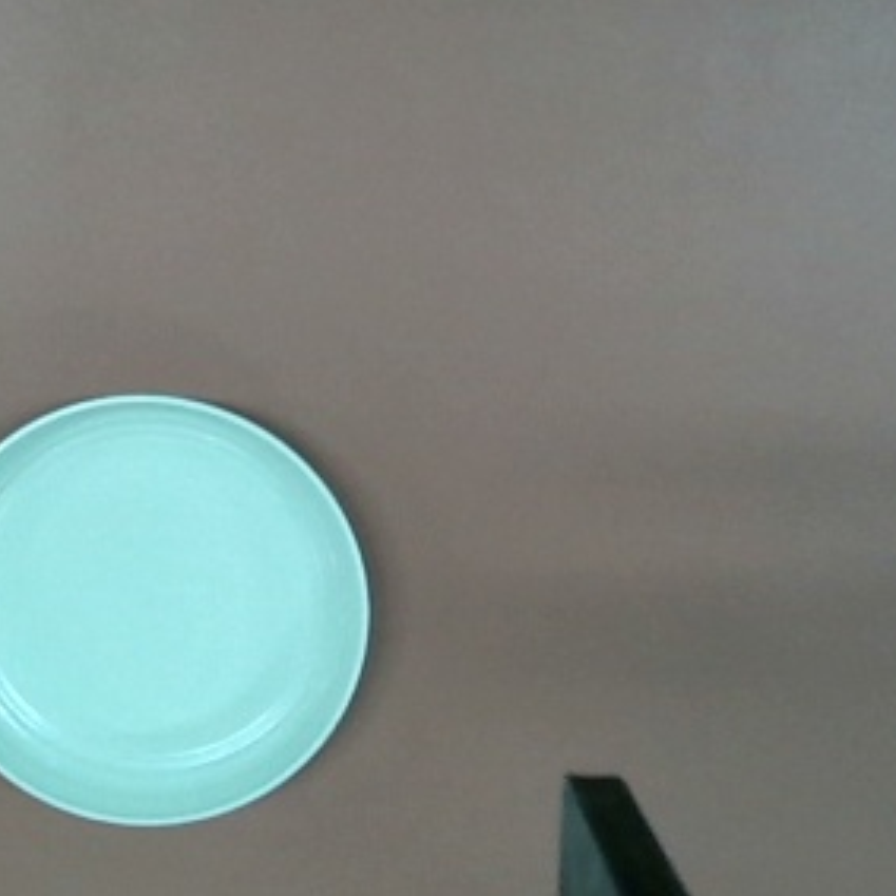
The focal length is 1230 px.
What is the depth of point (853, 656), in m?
0.569
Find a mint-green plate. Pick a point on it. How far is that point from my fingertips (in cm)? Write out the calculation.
Where the fingertips would meet: pixel (212, 802), depth: about 16.4 cm
Mint-green plate: pixel (147, 587), depth: about 56.2 cm
Forward = object depth - fingertip depth = 56.2 - 16.4 = 39.8 cm
Right of the fingertips: about -5.6 cm
Down from the fingertips: about 4.6 cm
Straight-line distance = sqrt(forward^2 + right^2 + down^2) = sqrt(39.8^2 + (-5.6)^2 + 4.6^2) = 40.5 cm
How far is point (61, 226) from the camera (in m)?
0.545
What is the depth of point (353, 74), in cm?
53.7
